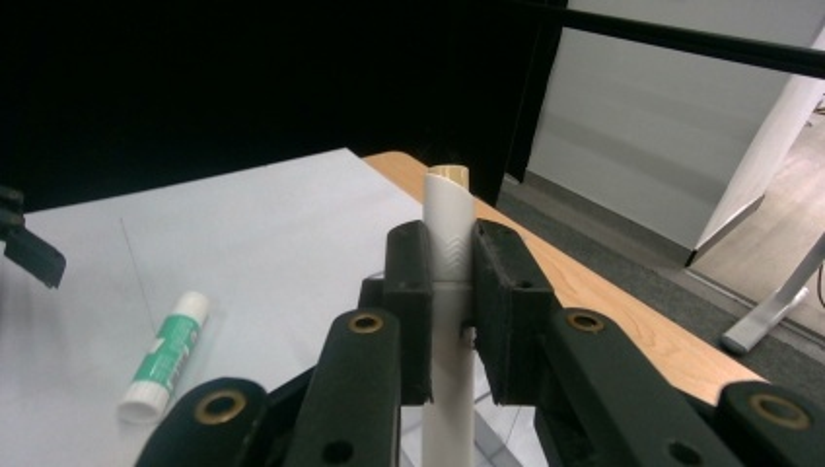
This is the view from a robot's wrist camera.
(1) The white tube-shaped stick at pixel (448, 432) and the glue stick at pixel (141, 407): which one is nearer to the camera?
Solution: The white tube-shaped stick
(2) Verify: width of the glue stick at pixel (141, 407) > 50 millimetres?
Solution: No
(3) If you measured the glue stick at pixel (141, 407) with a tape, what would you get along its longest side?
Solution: 95 millimetres
